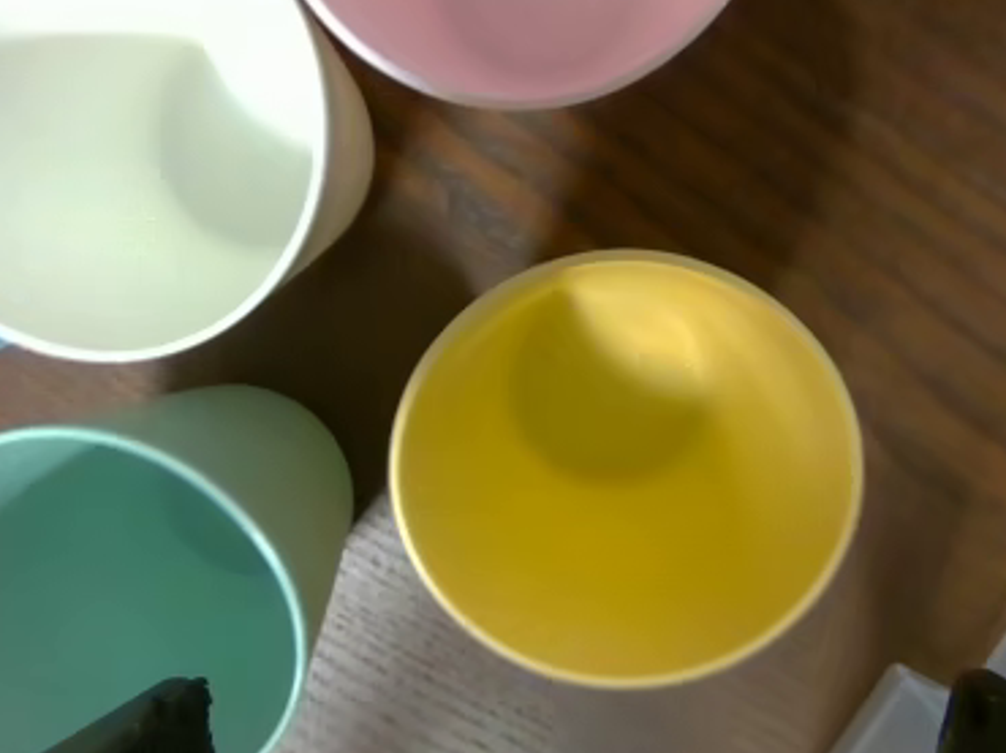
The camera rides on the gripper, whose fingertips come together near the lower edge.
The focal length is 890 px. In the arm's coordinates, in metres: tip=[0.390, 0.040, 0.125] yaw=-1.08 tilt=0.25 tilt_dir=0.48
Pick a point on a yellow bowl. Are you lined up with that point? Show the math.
Yellow bowl: pixel (626, 474)
Going straight down, the gripper lands at: (553, 432)
Gap right in the picture ≈ 0.019 m
Gap up in the picture ≈ -0.011 m
Picture right, in the arm's axes = (cos(yaw), sin(yaw)) = (cos(-1.08), sin(-1.08)) = (0.471, -0.882)
Picture up, in the arm's axes = (-sin(yaw), cos(yaw)) = (0.882, 0.471)
Move = gap right × picture right + gap up × picture up = 0.019 × (0.471, -0.882) + (-0.011) × (0.882, 0.471) = (-0.001, -0.022) m
Goal = tip + move = (0.390, 0.040) + (-0.001, -0.022) = (0.389, 0.018) m
Distance to move = √((-0.001)² + (-0.022)²) = 0.022 m
Lined up (within 0.02 m)? 0.022 ≥ 0.02, so no
